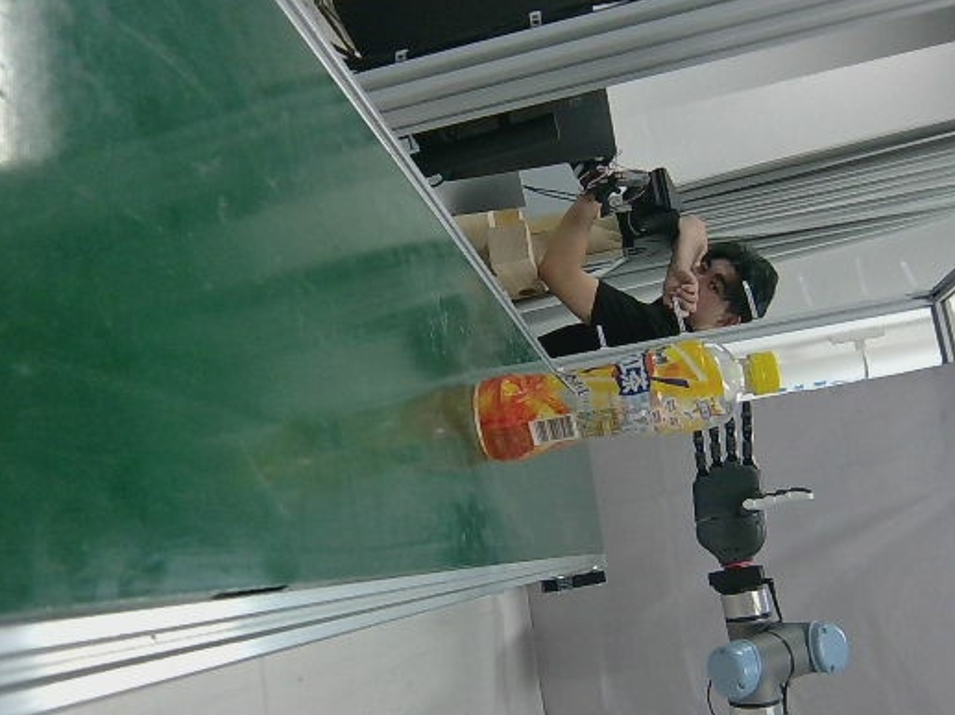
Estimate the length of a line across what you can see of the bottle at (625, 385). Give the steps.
True span ≈ 6.0 cm
Opposite edges: (620, 356), (633, 433)
Apparent span = √((633 - 620)² + (433 - 356)²) = 78 px
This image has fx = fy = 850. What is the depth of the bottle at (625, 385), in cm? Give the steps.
Distance from the camera = focal length · true span / apparent span = 850 · 6.0 / 78 = 65.4 cm
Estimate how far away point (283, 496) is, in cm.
27.5
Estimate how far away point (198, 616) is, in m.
0.215
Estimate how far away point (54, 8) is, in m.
0.196
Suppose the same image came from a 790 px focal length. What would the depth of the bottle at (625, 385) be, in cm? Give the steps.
Distance from the camera = focal length · true span / apparent span = 790 · 6.0 / 78 = 60.8 cm
